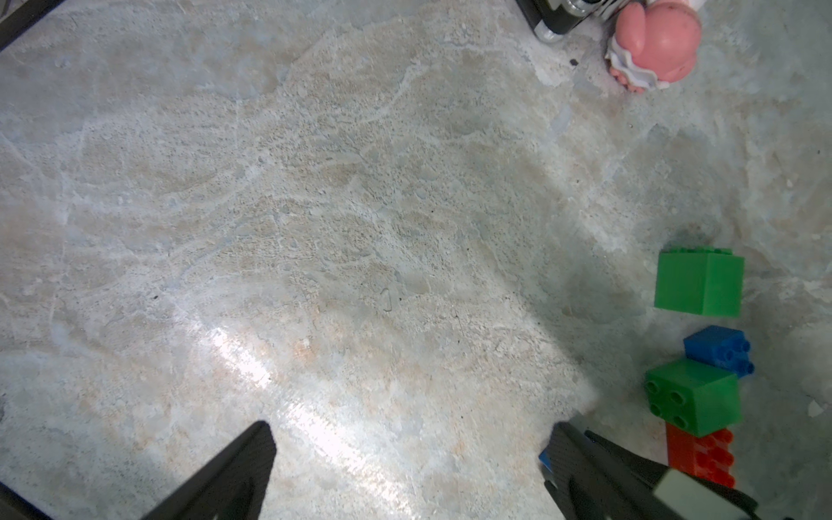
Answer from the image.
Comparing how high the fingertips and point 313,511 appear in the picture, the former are higher.
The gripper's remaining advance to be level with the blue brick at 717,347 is 9.9cm.
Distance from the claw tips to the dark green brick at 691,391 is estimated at 20.8cm.
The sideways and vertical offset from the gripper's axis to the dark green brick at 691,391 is 18.4cm to the right and 6.6cm down.
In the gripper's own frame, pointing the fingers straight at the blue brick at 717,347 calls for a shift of 22.1cm to the right and 5.6cm down.
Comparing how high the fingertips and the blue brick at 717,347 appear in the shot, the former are lower.
